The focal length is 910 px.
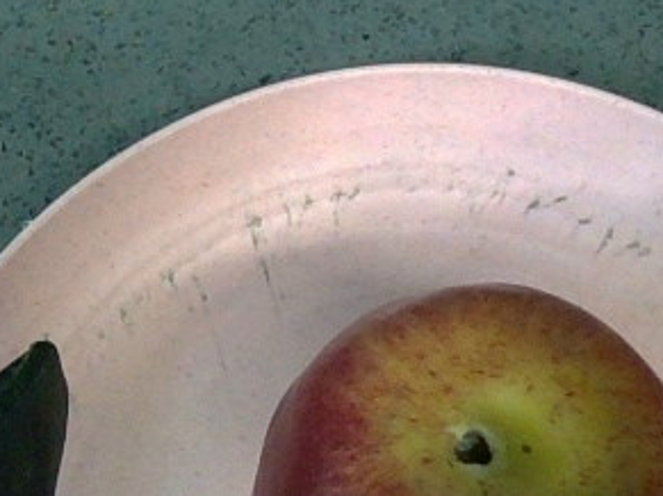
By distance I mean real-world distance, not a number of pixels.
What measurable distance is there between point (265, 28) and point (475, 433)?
157 mm

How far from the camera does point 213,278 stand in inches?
8.43

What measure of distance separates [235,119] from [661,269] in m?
0.105

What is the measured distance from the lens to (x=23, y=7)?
258 mm

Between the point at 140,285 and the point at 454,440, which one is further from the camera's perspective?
the point at 140,285

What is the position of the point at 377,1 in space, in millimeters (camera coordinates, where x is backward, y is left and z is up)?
(-257, -13, 71)

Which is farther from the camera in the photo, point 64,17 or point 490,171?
point 64,17

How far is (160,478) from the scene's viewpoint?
197mm

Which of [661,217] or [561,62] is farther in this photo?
[561,62]

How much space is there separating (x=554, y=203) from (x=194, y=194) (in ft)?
0.282

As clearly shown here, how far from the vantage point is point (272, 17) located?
0.255 m

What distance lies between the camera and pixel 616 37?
0.250 meters

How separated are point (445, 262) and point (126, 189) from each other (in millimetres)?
76

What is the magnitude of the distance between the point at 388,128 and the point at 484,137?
2.3 cm

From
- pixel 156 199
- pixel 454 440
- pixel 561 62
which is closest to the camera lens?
pixel 454 440

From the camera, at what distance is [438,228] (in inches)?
8.64

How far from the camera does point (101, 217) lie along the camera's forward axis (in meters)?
0.203

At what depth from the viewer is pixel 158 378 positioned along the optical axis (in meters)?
0.206

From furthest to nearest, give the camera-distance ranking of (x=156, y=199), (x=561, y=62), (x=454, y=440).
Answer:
1. (x=561, y=62)
2. (x=156, y=199)
3. (x=454, y=440)

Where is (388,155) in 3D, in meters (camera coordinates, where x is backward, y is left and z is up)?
(-0.220, -0.014, 0.023)

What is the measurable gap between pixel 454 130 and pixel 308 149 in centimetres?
3.5

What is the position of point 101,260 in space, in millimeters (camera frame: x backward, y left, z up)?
(-206, 52, -3)

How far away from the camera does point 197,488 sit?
19.6cm
